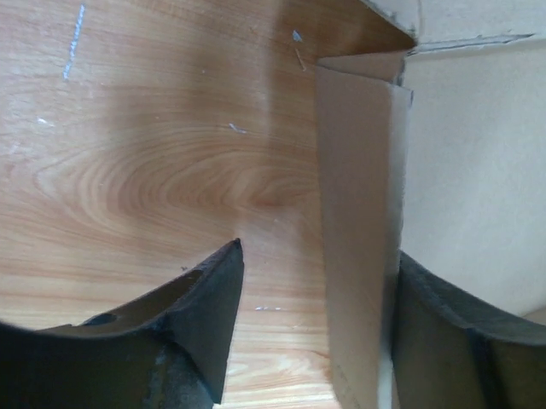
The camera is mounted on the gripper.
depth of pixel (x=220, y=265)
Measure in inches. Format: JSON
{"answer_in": 5}
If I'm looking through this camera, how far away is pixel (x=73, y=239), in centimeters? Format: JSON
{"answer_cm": 14}
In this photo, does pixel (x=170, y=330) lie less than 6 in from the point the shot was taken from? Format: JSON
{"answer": true}
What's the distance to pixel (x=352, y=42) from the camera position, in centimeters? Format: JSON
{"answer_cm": 14}
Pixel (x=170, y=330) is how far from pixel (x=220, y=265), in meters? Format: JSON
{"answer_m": 0.04}
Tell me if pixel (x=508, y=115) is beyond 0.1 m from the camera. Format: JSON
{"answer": true}
